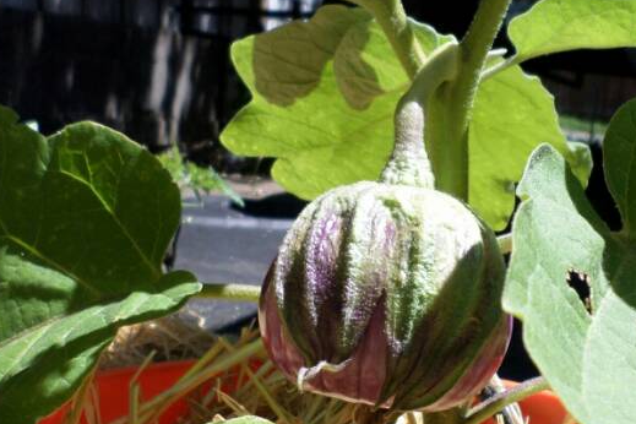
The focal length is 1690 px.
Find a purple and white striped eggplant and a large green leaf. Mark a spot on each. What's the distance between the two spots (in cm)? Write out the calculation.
Purple and white striped eggplant: at (387, 299), depth ≈ 40.5 cm
Large green leaf: at (357, 109), depth ≈ 57.1 cm
Gap across the image ≈ 6.5 cm
Depth gap = 57.1 - 40.5 = 16.6 cm
Straight-line distance = sqrt(gap across the image^2 + depth gap^2) = sqrt(6.5^2 + 16.6^2) = 17.8 cm
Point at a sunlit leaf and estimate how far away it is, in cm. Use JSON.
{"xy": [625, 9], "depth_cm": 47.3}
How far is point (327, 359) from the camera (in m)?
0.41
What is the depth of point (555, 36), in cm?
49.0
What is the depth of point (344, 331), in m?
0.41
